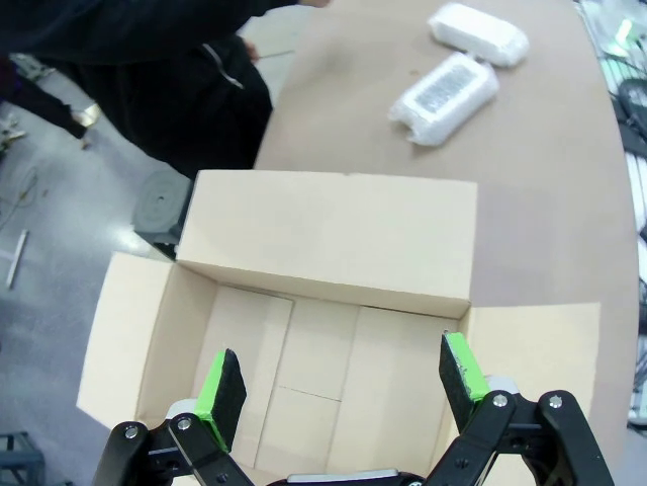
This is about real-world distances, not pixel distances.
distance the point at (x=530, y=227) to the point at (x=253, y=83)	676 millimeters
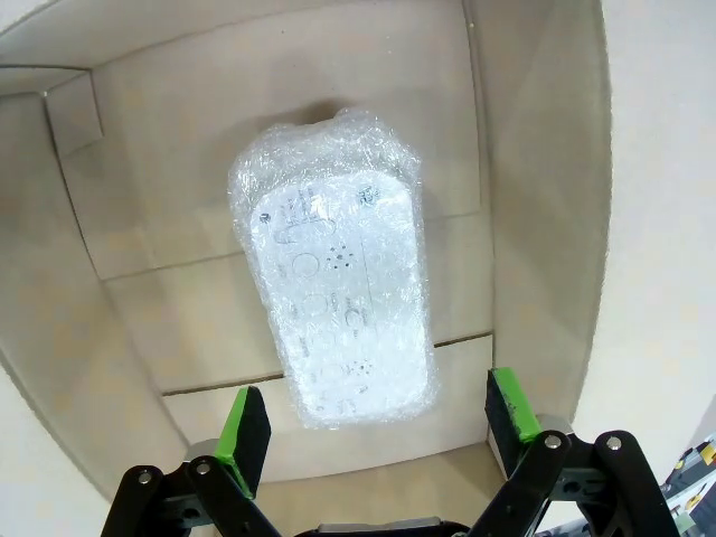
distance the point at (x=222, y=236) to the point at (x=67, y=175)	106 millimeters
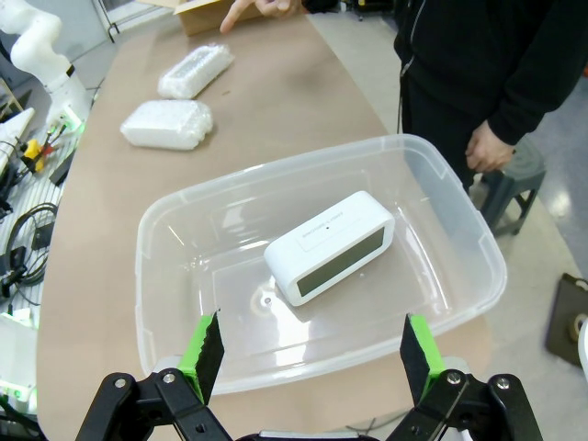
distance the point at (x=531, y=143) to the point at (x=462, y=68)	858 millimeters
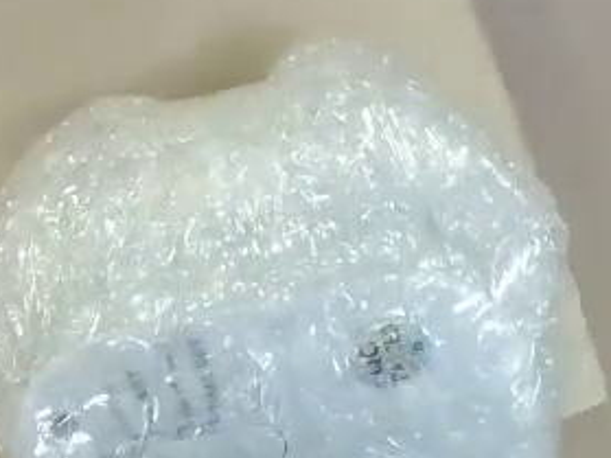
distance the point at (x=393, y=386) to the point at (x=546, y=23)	205 millimeters
